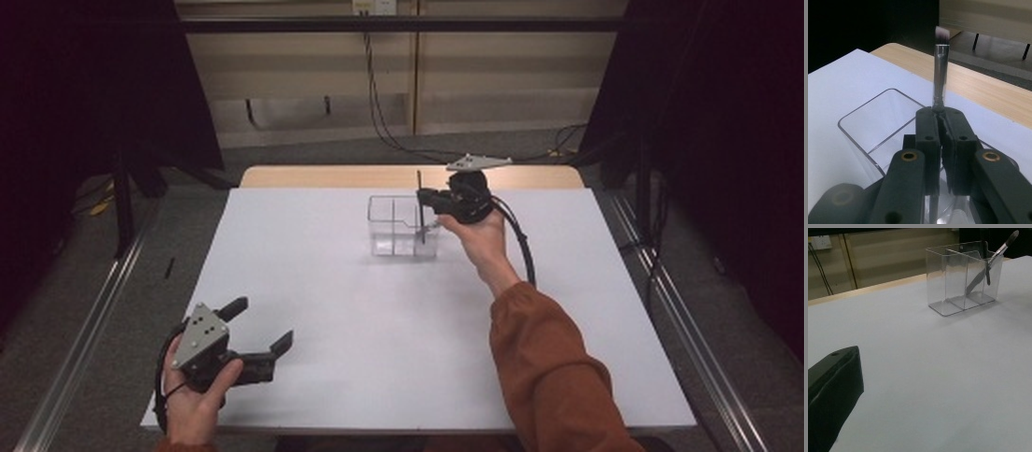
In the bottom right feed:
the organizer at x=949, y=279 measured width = 12.7cm
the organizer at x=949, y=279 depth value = 30.7cm
